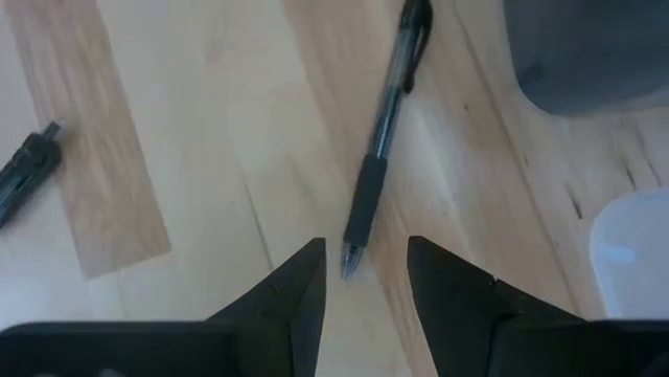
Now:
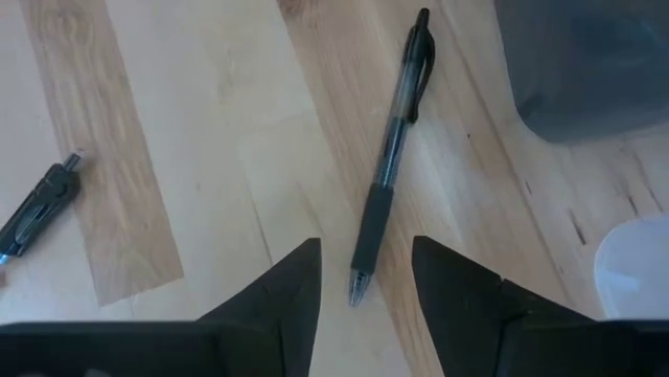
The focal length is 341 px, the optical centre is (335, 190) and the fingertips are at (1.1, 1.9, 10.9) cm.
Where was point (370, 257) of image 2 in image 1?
[363, 231]
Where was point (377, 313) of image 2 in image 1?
[369, 286]
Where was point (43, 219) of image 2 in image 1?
[22, 191]
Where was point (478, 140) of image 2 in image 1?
[475, 112]
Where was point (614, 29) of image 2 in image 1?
out of view
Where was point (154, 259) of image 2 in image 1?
[140, 232]
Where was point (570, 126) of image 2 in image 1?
[570, 95]
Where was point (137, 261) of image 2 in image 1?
[122, 234]
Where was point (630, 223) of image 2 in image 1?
[628, 197]
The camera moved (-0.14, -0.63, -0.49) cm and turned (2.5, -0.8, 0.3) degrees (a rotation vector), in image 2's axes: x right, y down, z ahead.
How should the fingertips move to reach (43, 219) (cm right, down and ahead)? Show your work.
Match in image 1: (22, 191)
Lens distortion: small, but the shift is too small to rely on once the turn is undone
Depth ≈ 16.7 cm
Right of the camera ≈ -14.5 cm
Down from the camera ≈ 1.5 cm
From the fingertips = (right, down, depth) − fingertips = (-14.5, 1.5, 16.7) − (1.1, 1.9, 10.9) = (-15.6, -0.4, 5.8) cm
Between the fingers? no
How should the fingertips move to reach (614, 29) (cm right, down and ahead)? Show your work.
Match in image 1: out of view, so can't triangulate
Depth ≈ 9.6 cm
Right of the camera = (x − centre x) × depth ÷ focal length = (614 − 335) × 9.6 ÷ 341 = 7.9 cm
Down from the camera = (y − centre y) × depth ÷ focal length = (29 − 190) × 9.6 ÷ 341 = -4.5 cm
From the fingertips = (right, down, depth) − fingertips = (7.9, -4.5, 9.6) − (1.1, 1.9, 10.9) = (6.8, -6.4, -1.3) cm
Between the fingers? no
